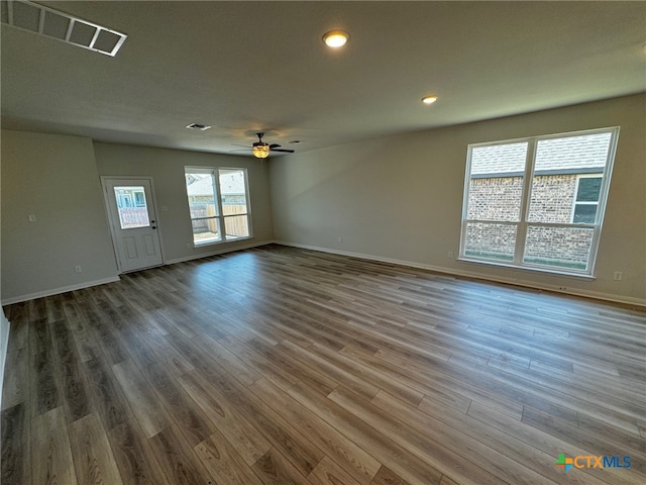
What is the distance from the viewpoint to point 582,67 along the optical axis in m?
2.28

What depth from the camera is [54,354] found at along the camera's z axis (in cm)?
257

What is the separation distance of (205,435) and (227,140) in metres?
4.86

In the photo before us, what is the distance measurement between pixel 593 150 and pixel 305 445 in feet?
16.2

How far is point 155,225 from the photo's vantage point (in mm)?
5680

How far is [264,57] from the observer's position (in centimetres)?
199

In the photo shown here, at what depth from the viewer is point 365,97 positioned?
9.53 feet

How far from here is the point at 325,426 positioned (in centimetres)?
169

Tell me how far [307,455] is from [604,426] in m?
1.96

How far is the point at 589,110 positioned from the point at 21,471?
21.0 feet

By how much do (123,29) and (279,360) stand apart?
2.78 metres

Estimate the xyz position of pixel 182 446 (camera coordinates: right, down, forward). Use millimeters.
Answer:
(-900, 1301, 1586)

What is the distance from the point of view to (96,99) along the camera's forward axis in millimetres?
2695

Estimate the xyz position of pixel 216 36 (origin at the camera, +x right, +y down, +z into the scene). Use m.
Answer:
(-0.74, -1.42, 1.71)

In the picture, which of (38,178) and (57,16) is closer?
(57,16)

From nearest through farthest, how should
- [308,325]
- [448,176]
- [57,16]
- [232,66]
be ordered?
[57,16], [232,66], [308,325], [448,176]

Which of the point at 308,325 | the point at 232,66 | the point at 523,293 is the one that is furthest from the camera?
the point at 523,293

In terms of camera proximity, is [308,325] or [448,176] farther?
[448,176]

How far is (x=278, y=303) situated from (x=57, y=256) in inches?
156

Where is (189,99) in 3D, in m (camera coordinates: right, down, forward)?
(-1.51, -1.61, 2.80)

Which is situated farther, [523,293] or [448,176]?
[448,176]

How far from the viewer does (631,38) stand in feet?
6.10

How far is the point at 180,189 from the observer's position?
6.00 metres
